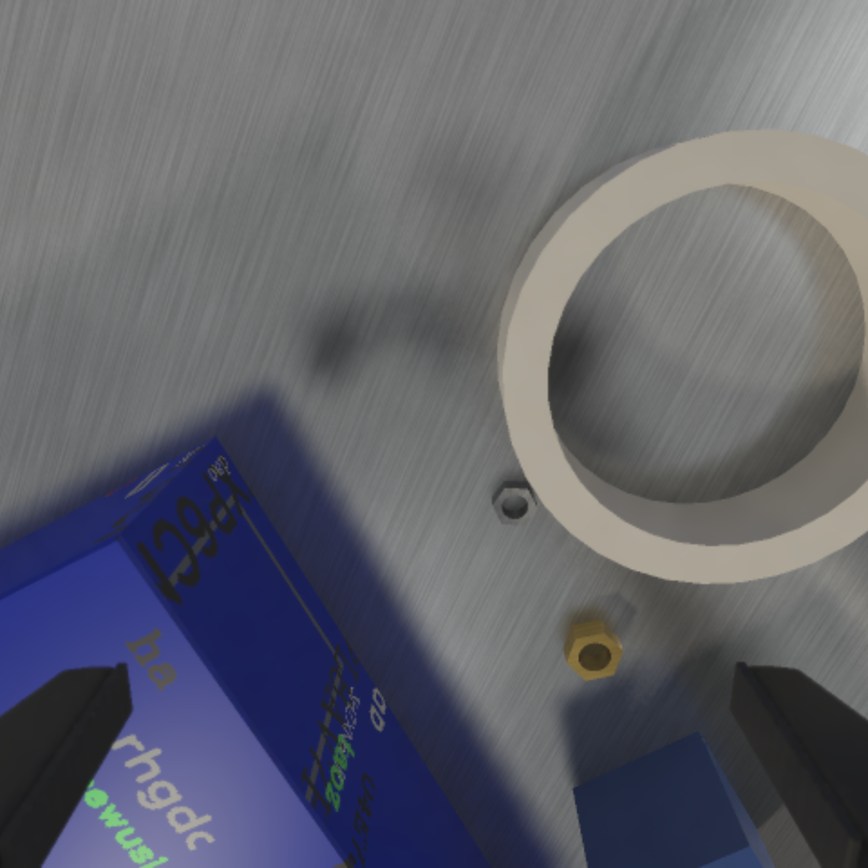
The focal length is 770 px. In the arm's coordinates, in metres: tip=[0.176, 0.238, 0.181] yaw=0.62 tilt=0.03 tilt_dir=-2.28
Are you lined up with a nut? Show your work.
Nut: at (514, 490)
Spot straight below the gripper: (444, 461)
Offset right in the image ≈ 0.017 m
Offset up in the image ≈ -0.006 m
Image right, in the arm's axes = (cos(yaw), sin(yaw)) = (cos(0.62), sin(0.62)) = (0.814, 0.581)
Image up, in the arm's axes = (-sin(yaw), cos(yaw)) = (-0.581, 0.814)
Move = offset right × image right + offset up × image up = 0.017 × (0.814, 0.581) + (-0.006) × (-0.581, 0.814) = (0.017, 0.005) m
New position = tip + move = (0.176, 0.238) + (0.017, 0.005) = (0.193, 0.243) m
Length of the move = √(0.017² + 0.005²) = 0.018 m
Lined up (within 0.02 m)? 0.018 < 0.02, so yes
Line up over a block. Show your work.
Block: at (668, 814)
Spot straight below the gripper: (444, 461)
Offset right in the image ≈ 0.057 m
Offset up in the image ≈ -0.086 m
Image right, in the arm's axes = (cos(yaw), sin(yaw)) = (cos(0.62), sin(0.62)) = (0.814, 0.581)
Image up, in the arm's axes = (-sin(yaw), cos(yaw)) = (-0.581, 0.814)
Move = offset right × image right + offset up × image up = 0.057 × (0.814, 0.581) + (-0.086) × (-0.581, 0.814) = (0.096, -0.037) m
New position = tip + move = (0.176, 0.238) + (0.096, -0.037) = (0.272, 0.201) m
Length of the move = √(0.096² + (-0.037)²) = 0.103 m
Lined up already (within 0.02 m)? 0.103 ≥ 0.02, so no
